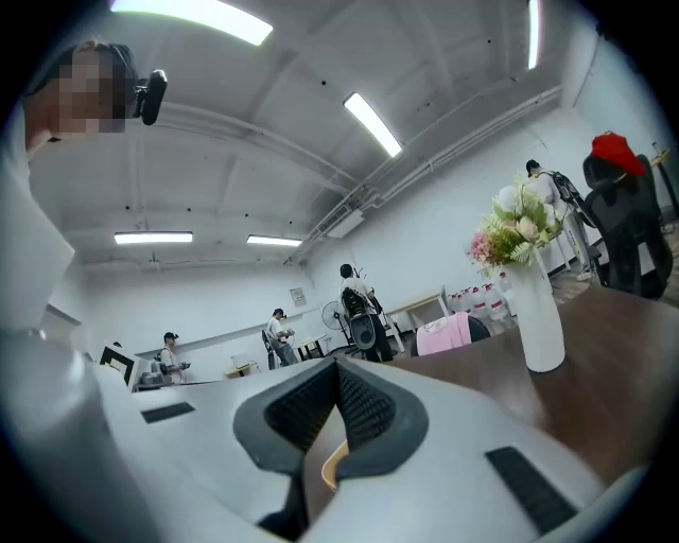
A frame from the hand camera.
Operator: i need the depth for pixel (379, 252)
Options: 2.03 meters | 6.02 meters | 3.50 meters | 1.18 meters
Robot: 3.50 meters
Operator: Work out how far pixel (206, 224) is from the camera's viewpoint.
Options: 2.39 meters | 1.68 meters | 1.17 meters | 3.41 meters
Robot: 2.39 meters
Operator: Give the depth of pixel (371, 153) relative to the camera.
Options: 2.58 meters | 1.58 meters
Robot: 2.58 meters
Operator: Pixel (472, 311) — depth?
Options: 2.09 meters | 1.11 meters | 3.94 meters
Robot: 2.09 meters
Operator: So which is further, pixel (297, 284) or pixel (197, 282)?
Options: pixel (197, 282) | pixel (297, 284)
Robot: pixel (297, 284)
